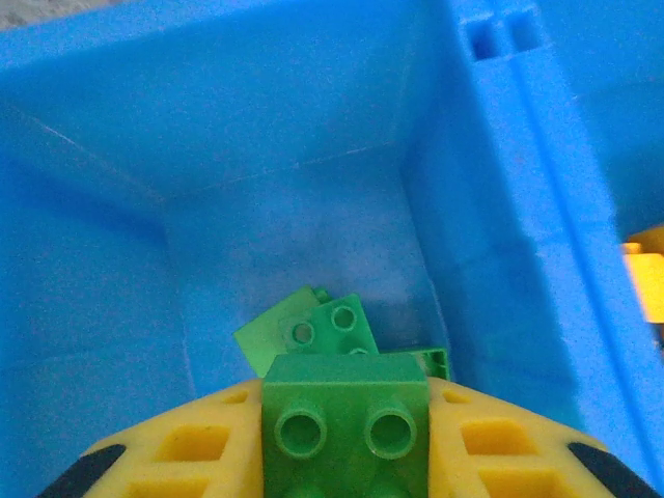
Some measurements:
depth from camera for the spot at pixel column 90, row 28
Roughly 11cm
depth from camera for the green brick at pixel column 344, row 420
Roughly 7cm
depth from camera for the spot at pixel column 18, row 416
Roughly 10cm
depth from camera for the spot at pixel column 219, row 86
Roughly 13cm
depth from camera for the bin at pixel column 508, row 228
Roughly 11cm
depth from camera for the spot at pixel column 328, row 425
Roughly 7cm
